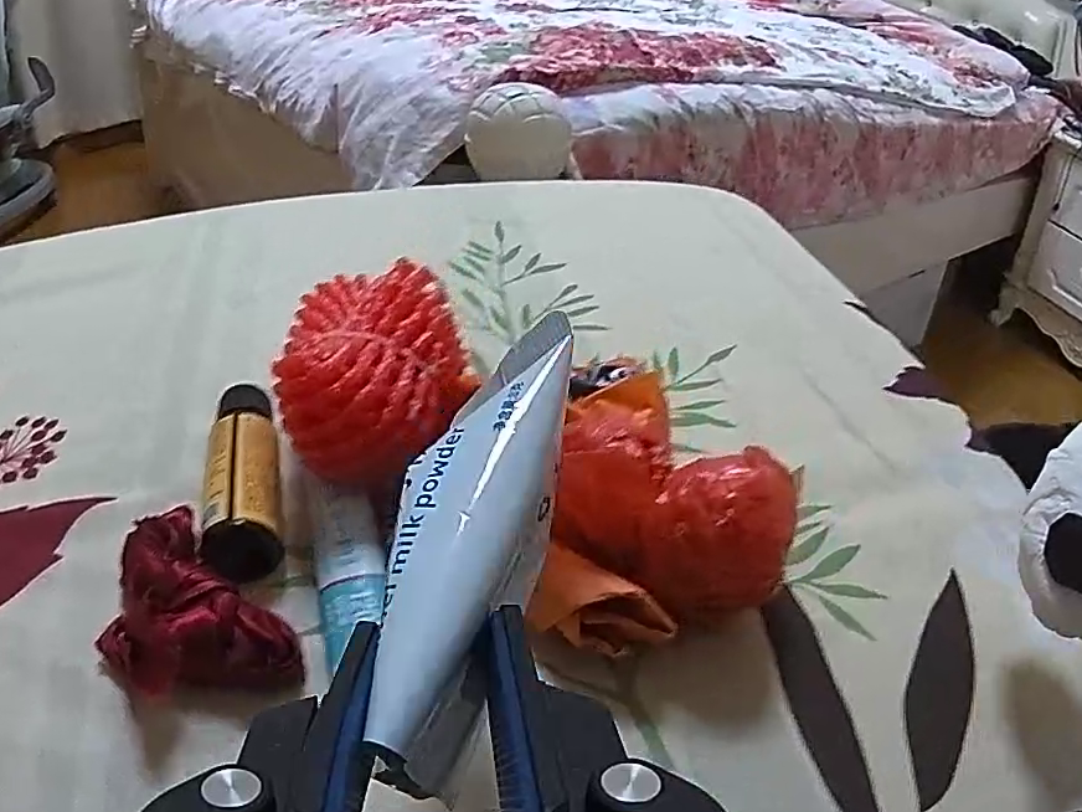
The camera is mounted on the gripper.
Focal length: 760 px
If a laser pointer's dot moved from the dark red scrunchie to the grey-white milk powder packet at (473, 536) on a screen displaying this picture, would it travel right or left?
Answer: Right.
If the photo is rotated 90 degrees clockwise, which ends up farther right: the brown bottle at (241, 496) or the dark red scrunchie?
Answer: The brown bottle.
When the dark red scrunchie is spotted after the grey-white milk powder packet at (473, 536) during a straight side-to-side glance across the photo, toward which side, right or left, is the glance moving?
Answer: Left.
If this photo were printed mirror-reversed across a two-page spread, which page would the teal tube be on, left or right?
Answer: Right.
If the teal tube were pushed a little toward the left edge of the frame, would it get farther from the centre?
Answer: Yes.
